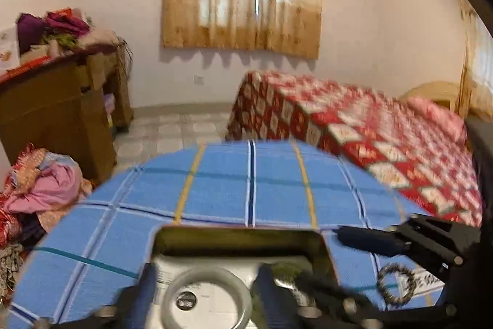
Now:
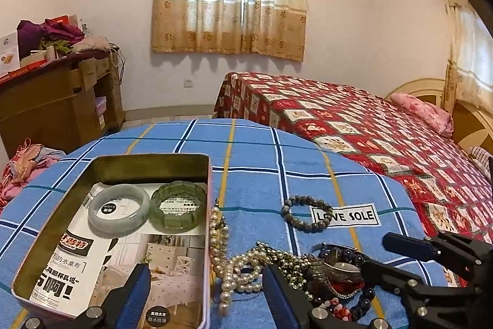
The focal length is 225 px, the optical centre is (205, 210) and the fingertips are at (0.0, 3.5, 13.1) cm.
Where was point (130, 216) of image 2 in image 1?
[233, 326]
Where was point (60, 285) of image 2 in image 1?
out of view
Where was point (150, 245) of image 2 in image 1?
out of view
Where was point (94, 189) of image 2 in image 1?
[155, 267]
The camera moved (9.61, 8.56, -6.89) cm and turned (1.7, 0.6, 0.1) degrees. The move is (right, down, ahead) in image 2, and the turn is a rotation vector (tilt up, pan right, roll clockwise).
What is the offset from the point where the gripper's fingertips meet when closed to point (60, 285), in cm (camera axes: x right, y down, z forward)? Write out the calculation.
Same point in image 1: out of view, so can't triangulate
Depth: about 16.4 cm
Right of the camera: about -13.1 cm
Down from the camera: about 6.8 cm
Offset = (right, down, depth) - fingertips = (-13.1, 6.8, 16.4) - (0.0, 3.5, 13.1) = (-13.1, 3.3, 3.3) cm
Would closing now pinch that exact spot? no
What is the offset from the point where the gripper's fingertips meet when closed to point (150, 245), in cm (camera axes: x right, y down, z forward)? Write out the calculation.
Same point in image 1: out of view, so can't triangulate
Depth: about 21.0 cm
Right of the camera: about -5.3 cm
Down from the camera: about 3.4 cm
Offset = (right, down, depth) - fingertips = (-5.3, 3.4, 21.0) - (0.0, 3.5, 13.1) = (-5.3, -0.1, 7.9) cm
Would closing now pinch that exact spot? no
